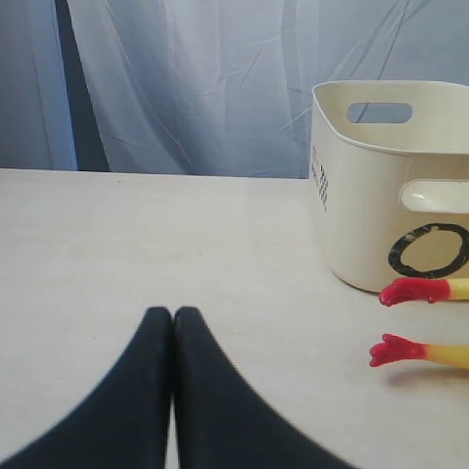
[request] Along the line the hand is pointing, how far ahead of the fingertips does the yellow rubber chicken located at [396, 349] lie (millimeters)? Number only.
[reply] 174
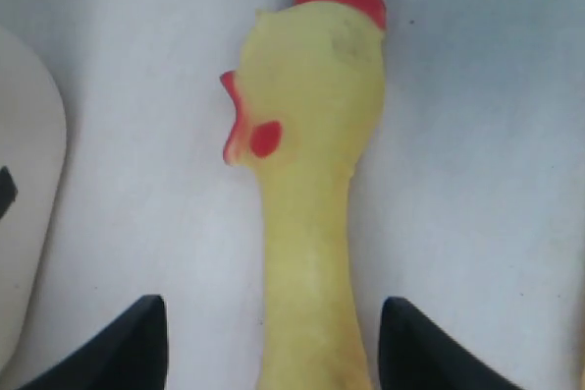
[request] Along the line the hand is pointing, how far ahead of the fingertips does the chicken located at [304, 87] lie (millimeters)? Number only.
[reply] 45
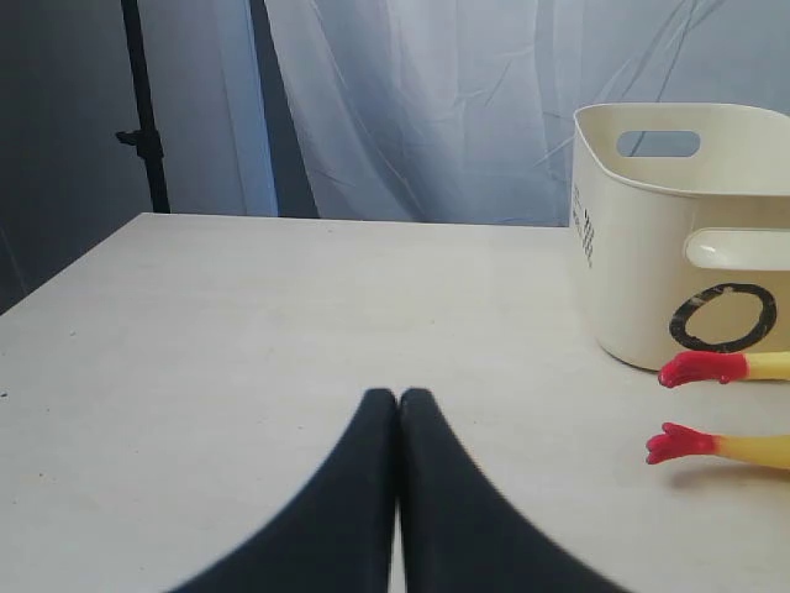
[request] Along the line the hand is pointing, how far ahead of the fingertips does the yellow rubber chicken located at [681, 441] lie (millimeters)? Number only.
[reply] 174
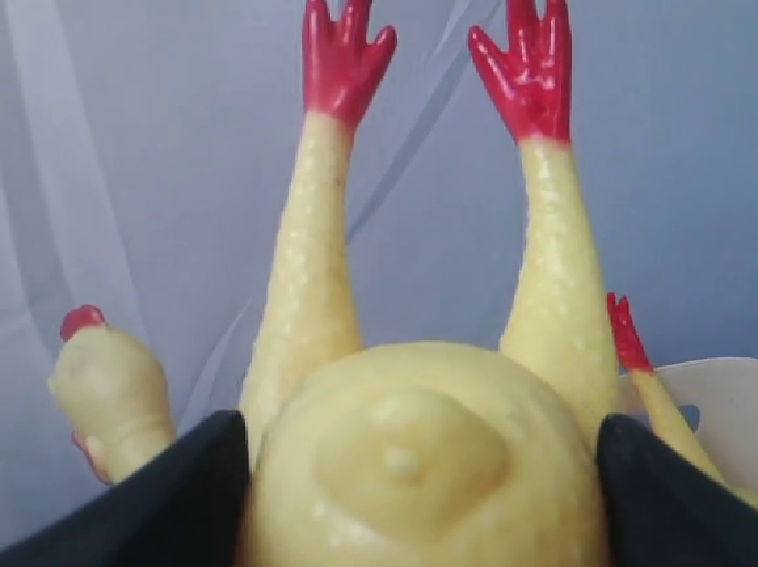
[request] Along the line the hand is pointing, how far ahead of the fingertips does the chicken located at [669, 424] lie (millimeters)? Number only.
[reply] 195
